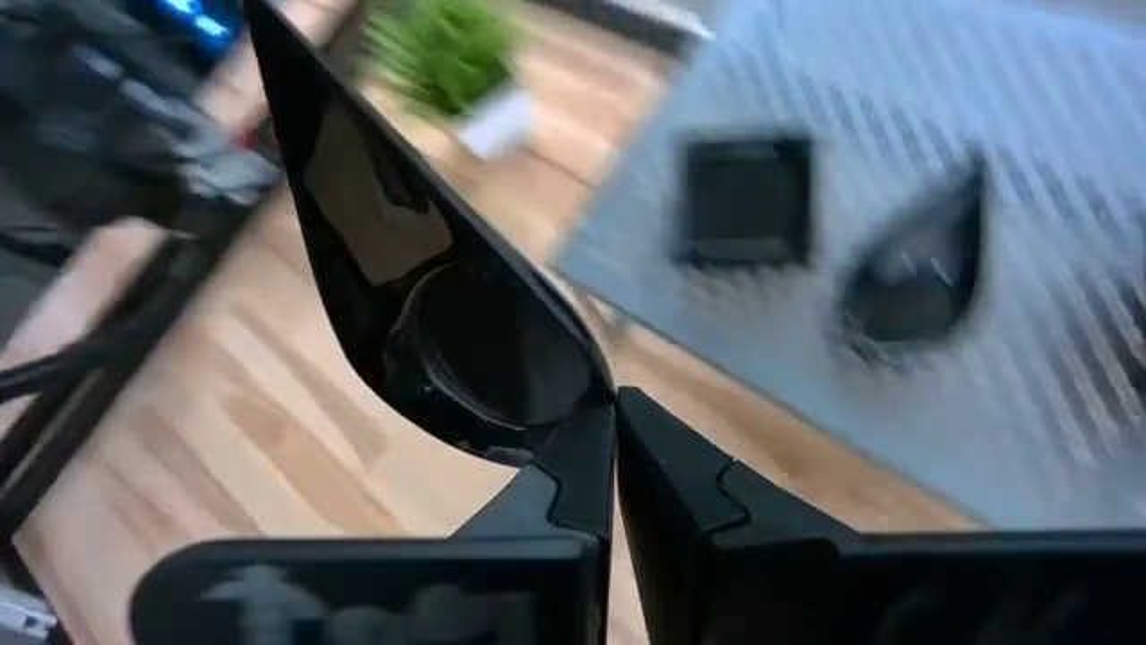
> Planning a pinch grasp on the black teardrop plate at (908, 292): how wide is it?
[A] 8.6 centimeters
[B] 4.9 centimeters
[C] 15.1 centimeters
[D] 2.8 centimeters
B
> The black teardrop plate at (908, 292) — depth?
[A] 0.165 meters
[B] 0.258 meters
B
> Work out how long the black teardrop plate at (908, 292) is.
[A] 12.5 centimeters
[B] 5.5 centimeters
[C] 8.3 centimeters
C
